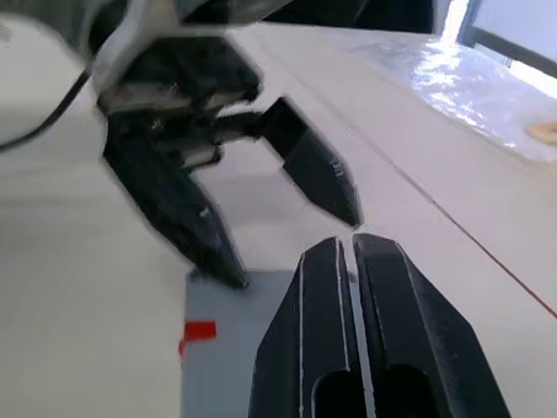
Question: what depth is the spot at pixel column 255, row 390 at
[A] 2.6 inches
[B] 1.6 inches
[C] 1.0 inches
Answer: A

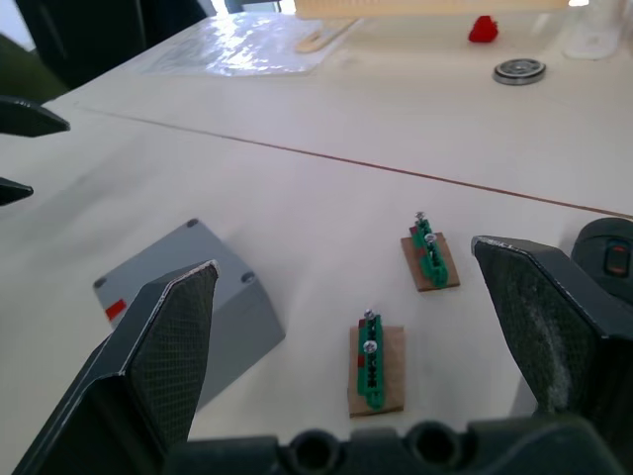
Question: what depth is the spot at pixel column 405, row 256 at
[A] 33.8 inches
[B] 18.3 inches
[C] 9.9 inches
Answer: C

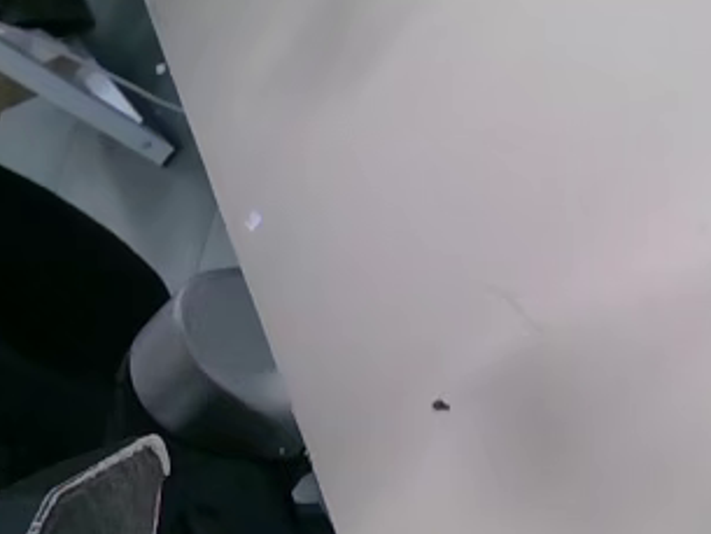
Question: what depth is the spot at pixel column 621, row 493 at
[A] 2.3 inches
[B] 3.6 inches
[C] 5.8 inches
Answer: C

